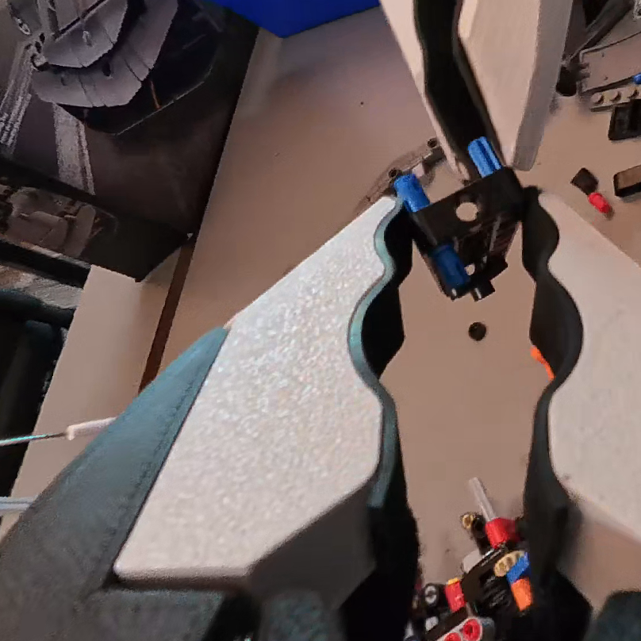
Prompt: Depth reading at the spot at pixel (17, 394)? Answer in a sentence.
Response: The spot at pixel (17, 394) appears at a camera distance of 127.0 centimetres.

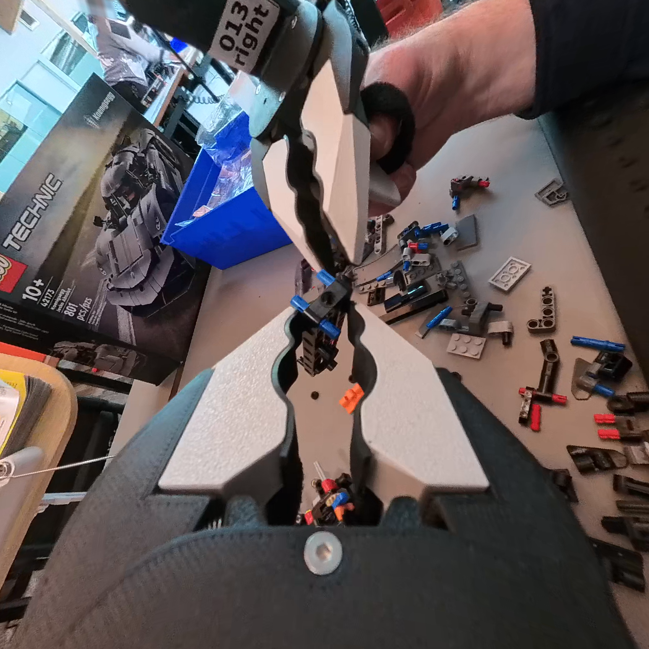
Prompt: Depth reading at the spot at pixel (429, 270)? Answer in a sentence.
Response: The spot at pixel (429, 270) appears at a camera distance of 27.3 centimetres.

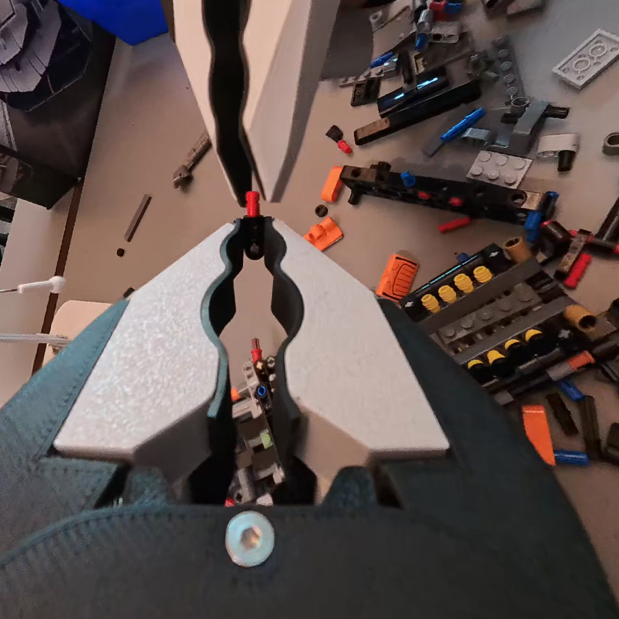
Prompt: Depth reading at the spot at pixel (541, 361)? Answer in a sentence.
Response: The spot at pixel (541, 361) appears at a camera distance of 16.8 centimetres.

